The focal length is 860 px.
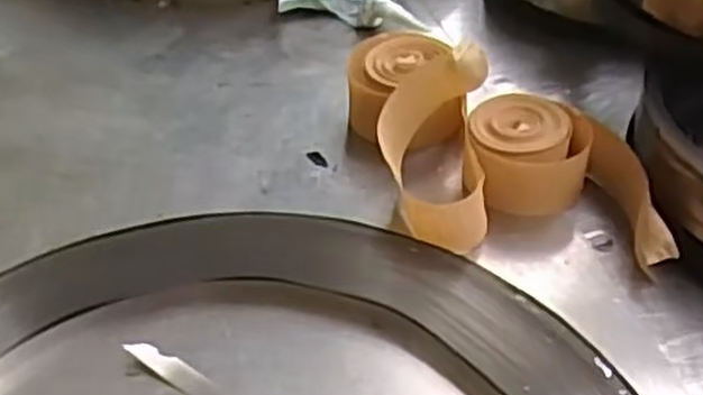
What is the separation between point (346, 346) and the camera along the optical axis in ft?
1.086

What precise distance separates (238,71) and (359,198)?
13.1 cm

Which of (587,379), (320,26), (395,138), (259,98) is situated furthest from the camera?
(320,26)

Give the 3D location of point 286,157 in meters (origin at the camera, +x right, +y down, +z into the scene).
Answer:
(-0.032, -0.019, 0.421)

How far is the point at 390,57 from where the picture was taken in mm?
420

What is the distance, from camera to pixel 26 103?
1.534 feet

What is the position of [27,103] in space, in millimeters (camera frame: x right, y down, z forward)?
(-175, -51, 468)

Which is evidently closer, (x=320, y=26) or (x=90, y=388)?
(x=90, y=388)

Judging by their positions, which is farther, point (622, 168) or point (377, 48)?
point (377, 48)

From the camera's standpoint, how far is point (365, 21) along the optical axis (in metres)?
0.505

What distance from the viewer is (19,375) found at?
324mm

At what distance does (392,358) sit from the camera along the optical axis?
0.324 meters

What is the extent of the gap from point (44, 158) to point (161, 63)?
0.313 feet

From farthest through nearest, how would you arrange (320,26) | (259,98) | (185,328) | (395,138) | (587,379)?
(320,26) → (259,98) → (395,138) → (185,328) → (587,379)

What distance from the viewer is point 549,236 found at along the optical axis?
0.374m

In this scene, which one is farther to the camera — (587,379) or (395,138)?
(395,138)

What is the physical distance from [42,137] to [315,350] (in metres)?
0.204

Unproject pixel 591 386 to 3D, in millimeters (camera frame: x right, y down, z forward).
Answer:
(85, 67, 302)

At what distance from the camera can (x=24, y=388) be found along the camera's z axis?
12.62 inches

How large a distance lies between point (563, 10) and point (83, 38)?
0.287 m

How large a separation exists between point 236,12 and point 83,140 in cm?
14.3

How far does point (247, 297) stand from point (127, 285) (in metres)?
0.051

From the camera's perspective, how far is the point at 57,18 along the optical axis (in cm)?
54.1
